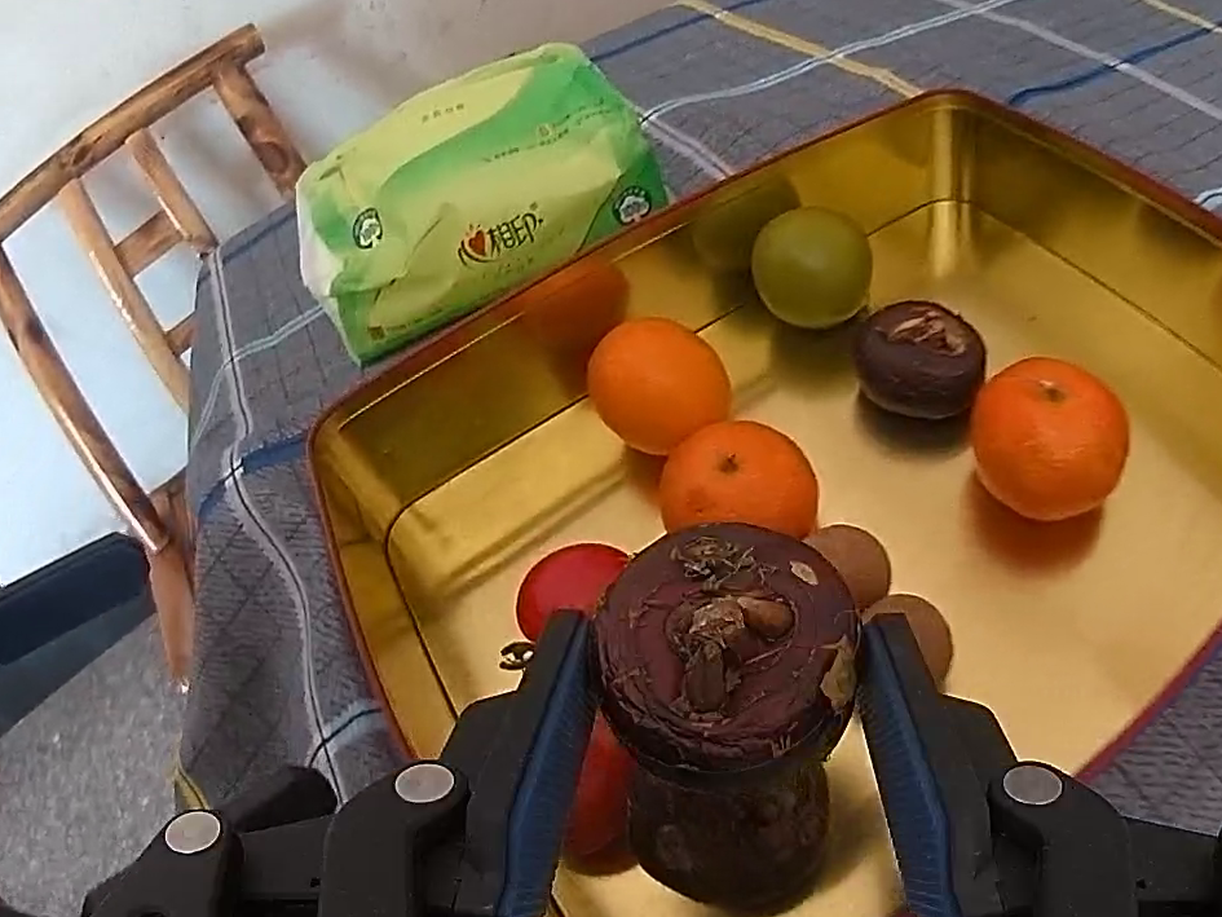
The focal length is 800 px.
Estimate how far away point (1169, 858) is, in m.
0.07
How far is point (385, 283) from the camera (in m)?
0.26
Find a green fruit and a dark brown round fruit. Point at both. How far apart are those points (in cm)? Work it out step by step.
Green fruit: at (810, 261), depth ≈ 22.8 cm
Dark brown round fruit: at (917, 356), depth ≈ 21.0 cm
Offset in the image plane ≈ 4.0 cm
Depth offset = 22.8 − 21.0 = 1.8 cm
Distance = √(offset in the image plane² + depth offset²) = √(4.0² + 1.8²) = 4.4 cm
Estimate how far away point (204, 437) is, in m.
0.28
